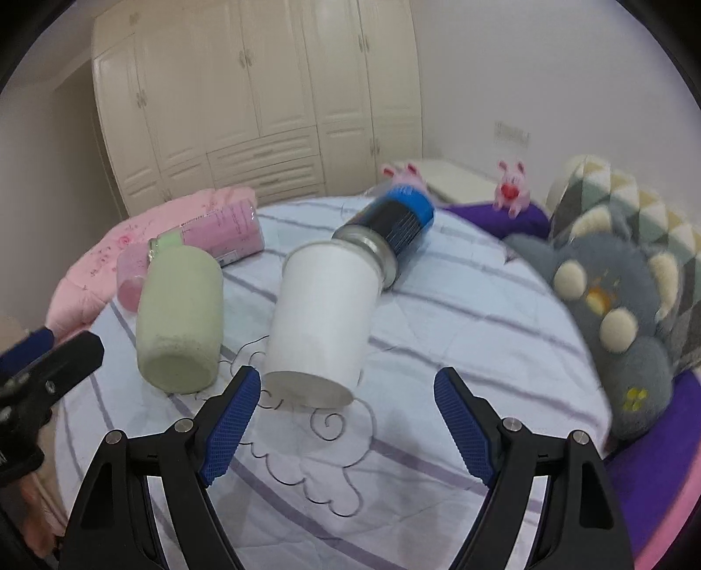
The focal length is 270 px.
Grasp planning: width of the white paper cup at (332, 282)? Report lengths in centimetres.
5.7 cm.

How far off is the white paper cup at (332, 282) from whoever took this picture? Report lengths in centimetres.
15.8 cm.

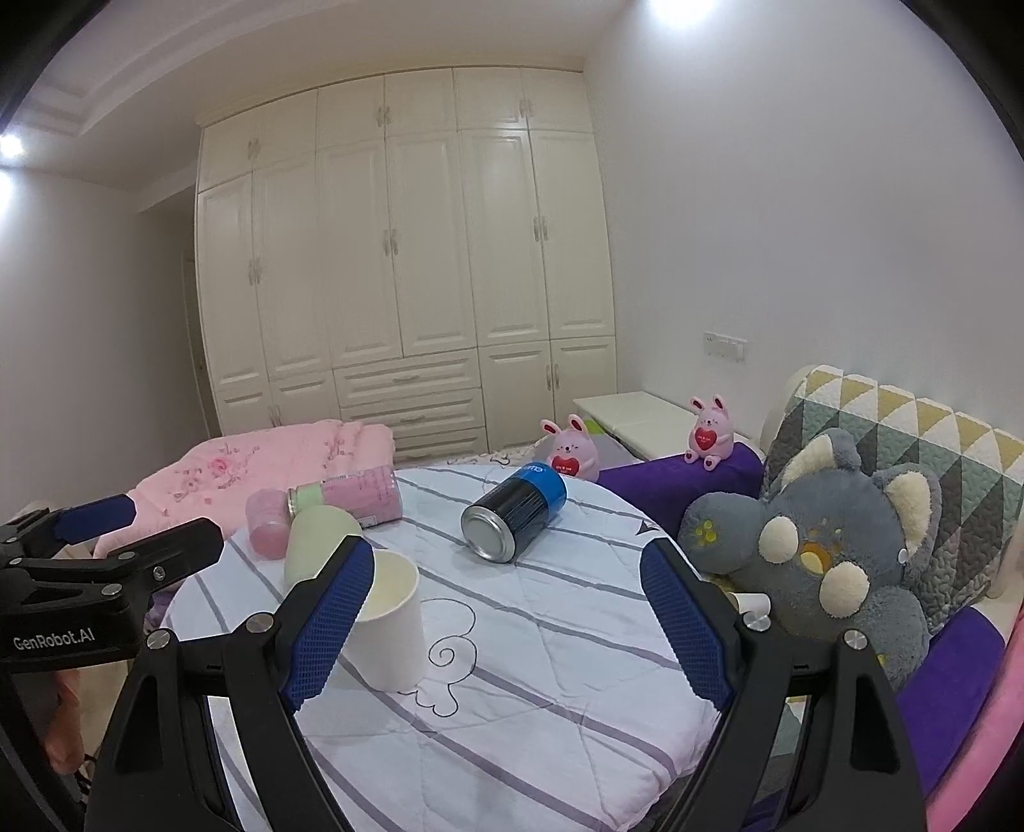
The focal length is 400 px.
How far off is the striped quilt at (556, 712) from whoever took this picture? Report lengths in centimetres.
20.7 cm.

